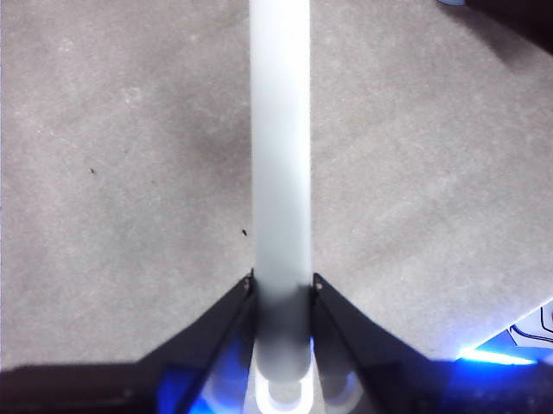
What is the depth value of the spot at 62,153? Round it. around 30 centimetres
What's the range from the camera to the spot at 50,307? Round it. around 28 centimetres
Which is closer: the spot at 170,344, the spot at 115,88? the spot at 170,344
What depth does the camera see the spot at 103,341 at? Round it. around 27 centimetres
